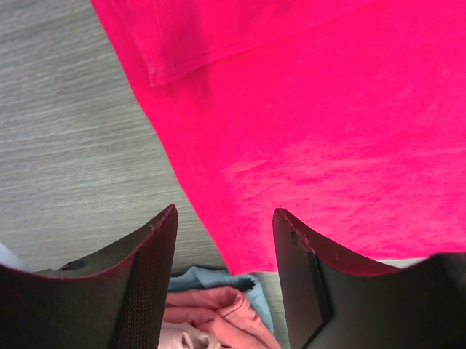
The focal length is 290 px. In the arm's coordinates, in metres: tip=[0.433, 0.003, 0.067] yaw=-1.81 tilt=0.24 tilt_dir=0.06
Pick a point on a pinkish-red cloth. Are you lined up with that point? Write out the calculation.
Pinkish-red cloth: at (220, 312)
Where the gripper would land: (233, 156)
Error right in the image ≈ -0.009 m
Error up in the image ≈ -0.152 m
Image right, in the arm's axes = (cos(yaw), sin(yaw)) = (cos(-1.81), sin(-1.81)) = (-0.237, -0.972)
Image up, in the arm's axes = (-sin(yaw), cos(yaw)) = (0.972, -0.237)
Move = error right × image right + error up × image up = -0.009 × (-0.237, -0.972) + (-0.152) × (0.972, -0.237) = (-0.146, 0.045) m
New position = tip + move = (0.433, 0.003) + (-0.146, 0.045) = (0.287, 0.048) m
Length of the move = √((-0.146)² + 0.045²) = 0.153 m
Lined up (within 0.02 m)? 0.153 ≥ 0.02, so no
